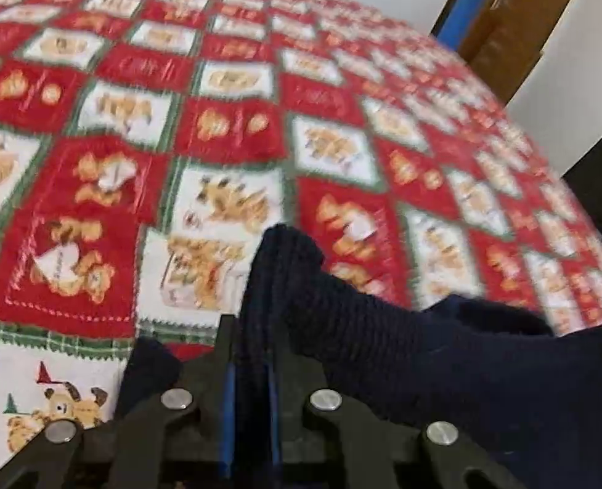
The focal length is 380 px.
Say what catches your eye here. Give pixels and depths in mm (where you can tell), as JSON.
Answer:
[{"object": "bed", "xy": [29, 156], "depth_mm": 197}, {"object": "sweater", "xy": [498, 384]}]

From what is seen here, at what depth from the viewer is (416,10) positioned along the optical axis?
73.20 inches

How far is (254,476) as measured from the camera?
0.101 m

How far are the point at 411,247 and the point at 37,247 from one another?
256 mm

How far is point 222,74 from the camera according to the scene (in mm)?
360

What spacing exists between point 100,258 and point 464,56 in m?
2.356

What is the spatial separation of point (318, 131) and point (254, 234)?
160 millimetres

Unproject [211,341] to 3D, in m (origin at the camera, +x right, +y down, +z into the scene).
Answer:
(-0.043, 0.048, 0.177)

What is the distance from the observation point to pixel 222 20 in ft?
1.578

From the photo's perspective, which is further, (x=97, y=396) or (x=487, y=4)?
(x=487, y=4)

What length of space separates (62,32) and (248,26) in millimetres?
279

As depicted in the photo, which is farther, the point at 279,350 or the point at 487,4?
the point at 487,4

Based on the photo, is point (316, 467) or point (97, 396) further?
point (97, 396)

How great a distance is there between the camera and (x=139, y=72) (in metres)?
0.309

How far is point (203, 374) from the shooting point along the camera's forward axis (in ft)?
0.280

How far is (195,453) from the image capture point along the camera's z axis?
2.49 inches

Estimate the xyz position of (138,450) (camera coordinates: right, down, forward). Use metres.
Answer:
(-0.029, 0.039, 0.057)

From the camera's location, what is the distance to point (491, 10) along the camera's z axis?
1675mm
